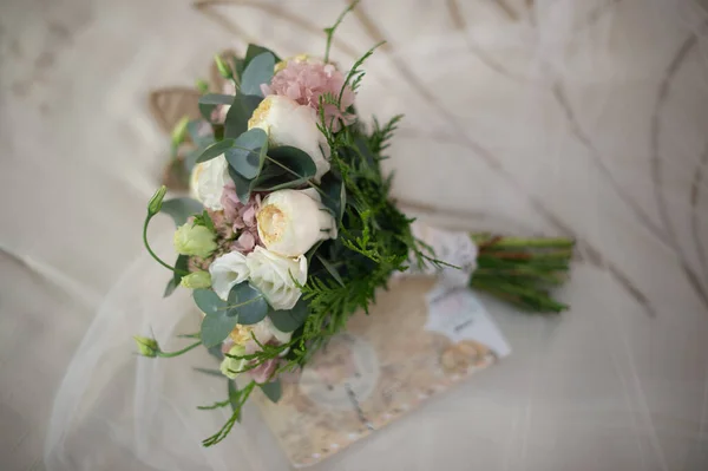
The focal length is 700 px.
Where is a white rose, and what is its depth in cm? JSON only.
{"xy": [293, 129], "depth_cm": 57.8}
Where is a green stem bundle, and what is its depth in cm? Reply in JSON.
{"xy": [523, 269], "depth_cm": 81.7}
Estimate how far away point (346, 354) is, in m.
0.762
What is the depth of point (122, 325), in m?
0.734
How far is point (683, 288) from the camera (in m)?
0.813
